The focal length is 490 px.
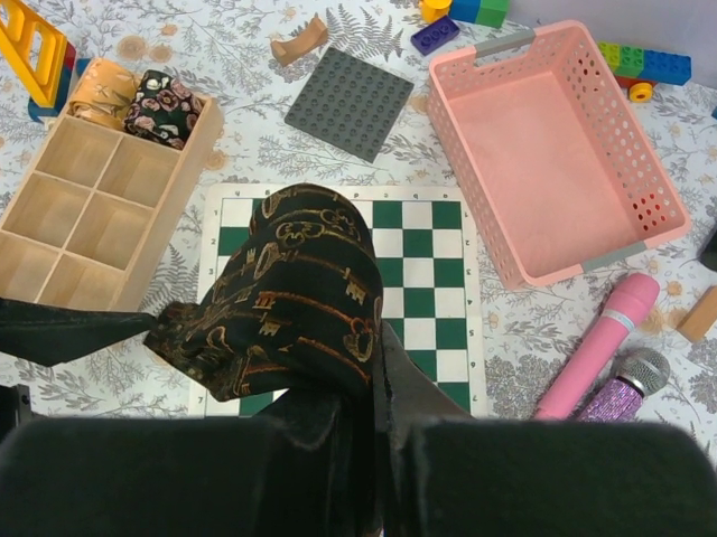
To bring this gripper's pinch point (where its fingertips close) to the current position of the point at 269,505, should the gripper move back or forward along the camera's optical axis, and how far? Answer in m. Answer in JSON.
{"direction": "back", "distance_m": 0.116}

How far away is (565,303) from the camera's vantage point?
0.582 m

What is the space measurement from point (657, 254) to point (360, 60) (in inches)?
18.16

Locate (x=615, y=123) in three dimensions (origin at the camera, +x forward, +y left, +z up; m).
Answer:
(0.586, -0.316, 0.178)

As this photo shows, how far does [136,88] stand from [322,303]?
23.04 inches

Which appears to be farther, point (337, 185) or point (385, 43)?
point (385, 43)

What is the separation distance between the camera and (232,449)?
0.107 ft

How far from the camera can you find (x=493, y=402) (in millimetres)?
549

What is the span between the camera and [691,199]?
623 millimetres

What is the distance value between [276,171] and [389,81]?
196 mm

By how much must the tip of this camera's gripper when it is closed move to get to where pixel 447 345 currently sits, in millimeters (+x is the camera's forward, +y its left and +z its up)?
(415, -102, -70)

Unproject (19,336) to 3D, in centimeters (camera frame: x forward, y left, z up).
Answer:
(27.0, 18.8, -3.8)

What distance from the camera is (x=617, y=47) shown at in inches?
24.56

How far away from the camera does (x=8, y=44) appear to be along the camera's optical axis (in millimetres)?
498

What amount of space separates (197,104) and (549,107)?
1.491 feet

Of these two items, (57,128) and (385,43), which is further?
(385,43)

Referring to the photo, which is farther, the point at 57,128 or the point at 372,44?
the point at 372,44

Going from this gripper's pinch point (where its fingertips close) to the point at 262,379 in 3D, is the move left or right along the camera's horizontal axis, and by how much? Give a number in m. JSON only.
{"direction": "left", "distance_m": 0.021}

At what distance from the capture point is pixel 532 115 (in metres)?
0.645

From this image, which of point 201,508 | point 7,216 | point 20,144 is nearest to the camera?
point 201,508

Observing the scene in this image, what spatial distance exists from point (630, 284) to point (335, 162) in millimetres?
383

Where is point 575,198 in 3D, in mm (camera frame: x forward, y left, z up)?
(614, -278, 90)

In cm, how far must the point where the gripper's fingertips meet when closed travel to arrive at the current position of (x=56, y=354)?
24.0

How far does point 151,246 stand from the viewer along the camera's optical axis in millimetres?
553

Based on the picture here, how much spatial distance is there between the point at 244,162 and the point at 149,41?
0.226 meters

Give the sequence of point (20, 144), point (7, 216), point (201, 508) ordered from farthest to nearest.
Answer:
1. point (20, 144)
2. point (7, 216)
3. point (201, 508)

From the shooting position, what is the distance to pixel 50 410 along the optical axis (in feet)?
1.753
